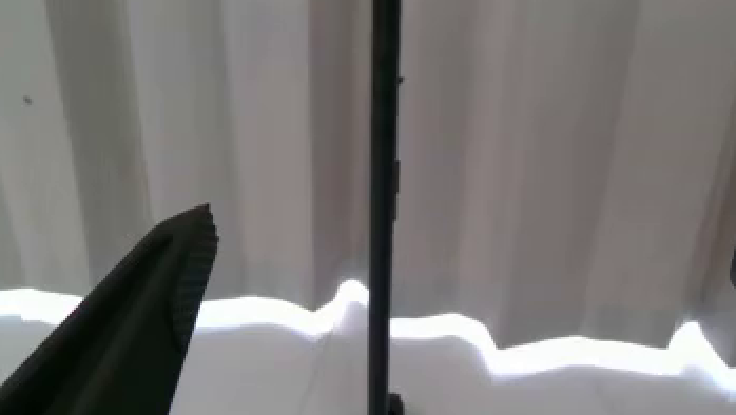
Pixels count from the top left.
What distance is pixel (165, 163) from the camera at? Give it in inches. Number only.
48.1
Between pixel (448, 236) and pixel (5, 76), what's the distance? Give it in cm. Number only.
78.6
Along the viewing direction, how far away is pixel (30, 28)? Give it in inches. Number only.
44.3
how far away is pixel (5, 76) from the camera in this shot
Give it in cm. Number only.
118.7
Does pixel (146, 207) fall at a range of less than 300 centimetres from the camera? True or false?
True.
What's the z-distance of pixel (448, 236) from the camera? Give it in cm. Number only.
120.1
